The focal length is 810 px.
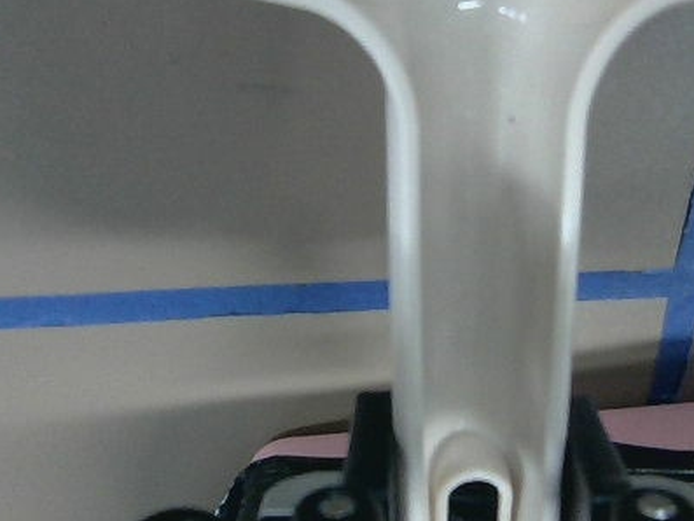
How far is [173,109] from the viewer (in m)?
0.184

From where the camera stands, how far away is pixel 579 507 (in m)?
0.117

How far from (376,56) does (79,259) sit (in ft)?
0.353

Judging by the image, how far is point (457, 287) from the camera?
14.4cm

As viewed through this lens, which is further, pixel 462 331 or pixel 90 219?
pixel 90 219

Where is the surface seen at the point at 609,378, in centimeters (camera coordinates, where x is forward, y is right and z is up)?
(22.4, 7.4, -3.3)

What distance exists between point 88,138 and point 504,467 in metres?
0.116

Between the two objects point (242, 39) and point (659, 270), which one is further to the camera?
point (659, 270)

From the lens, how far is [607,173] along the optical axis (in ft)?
0.638

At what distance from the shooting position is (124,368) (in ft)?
0.708

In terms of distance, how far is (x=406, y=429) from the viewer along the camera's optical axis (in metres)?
0.138

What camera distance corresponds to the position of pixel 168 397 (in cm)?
22.1

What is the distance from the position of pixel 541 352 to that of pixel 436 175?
0.035 meters

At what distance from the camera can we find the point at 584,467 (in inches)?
4.63

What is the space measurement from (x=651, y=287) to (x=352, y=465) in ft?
0.397

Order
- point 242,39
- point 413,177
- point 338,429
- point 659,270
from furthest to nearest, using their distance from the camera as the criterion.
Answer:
point 338,429 → point 659,270 → point 242,39 → point 413,177

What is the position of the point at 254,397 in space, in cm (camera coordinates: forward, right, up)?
(22.2, -2.5, -3.7)

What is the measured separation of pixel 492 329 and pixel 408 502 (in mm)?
33

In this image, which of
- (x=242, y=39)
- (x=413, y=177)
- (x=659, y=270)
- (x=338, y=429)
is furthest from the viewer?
(x=338, y=429)

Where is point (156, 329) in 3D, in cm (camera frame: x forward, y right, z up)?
(21.1, -4.8, -1.8)

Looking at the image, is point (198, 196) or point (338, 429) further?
point (338, 429)

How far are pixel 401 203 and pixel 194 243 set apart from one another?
8.1cm

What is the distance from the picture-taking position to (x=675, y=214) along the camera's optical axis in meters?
0.200
